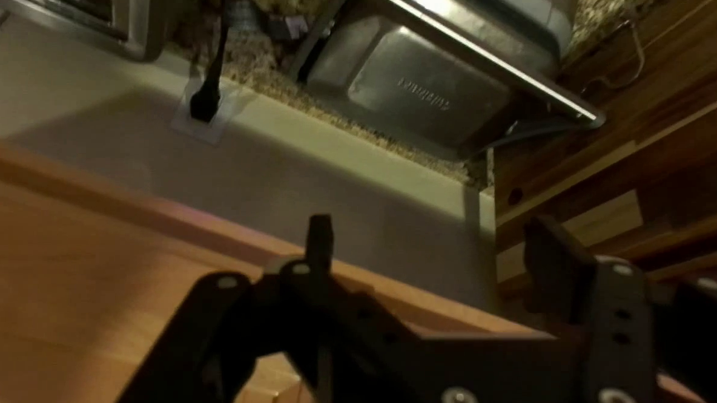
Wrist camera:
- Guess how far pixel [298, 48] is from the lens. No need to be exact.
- Approximately 636 mm.
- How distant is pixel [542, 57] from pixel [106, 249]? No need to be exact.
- It's about 526 mm.
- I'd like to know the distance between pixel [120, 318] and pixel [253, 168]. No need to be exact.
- Around 457 mm.
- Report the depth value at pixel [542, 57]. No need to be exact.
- 547 mm from the camera.
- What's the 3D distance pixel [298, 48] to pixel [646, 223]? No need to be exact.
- approx 491 mm
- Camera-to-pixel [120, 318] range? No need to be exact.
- 190 mm from the camera.
